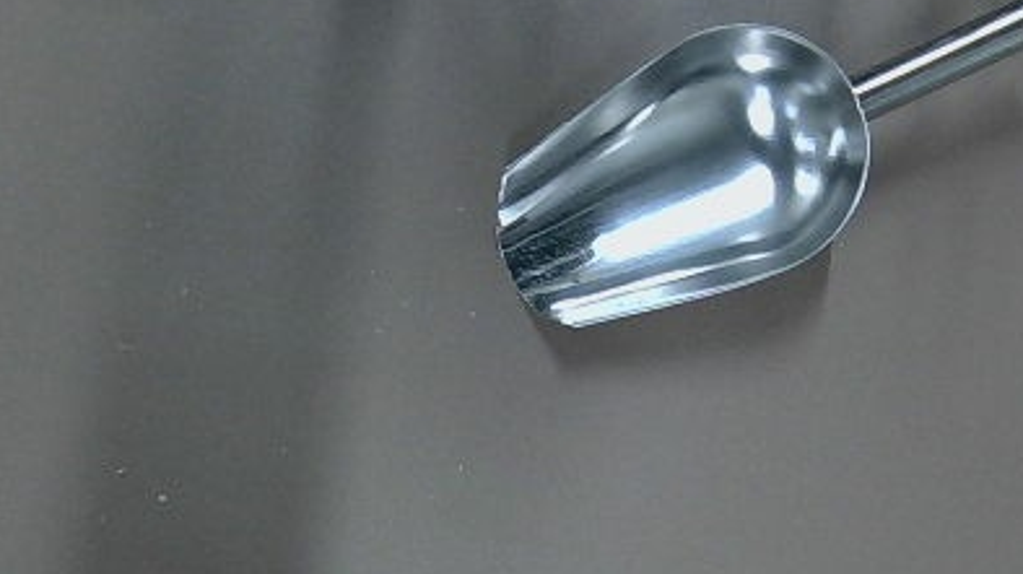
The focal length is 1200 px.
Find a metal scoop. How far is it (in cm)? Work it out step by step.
Location: (717, 167)
Edges: (743, 26), (843, 226)
Size in the image = √((843 - 743)² + (226 - 26)²) = 224 px
Physical size ≈ 8.6 cm
Distance = focal length · physical size / size in the image = 1200 · 8.6 / 224 = 46.1 cm
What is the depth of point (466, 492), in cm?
48.8
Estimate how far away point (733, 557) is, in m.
0.493
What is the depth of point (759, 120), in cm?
47.6
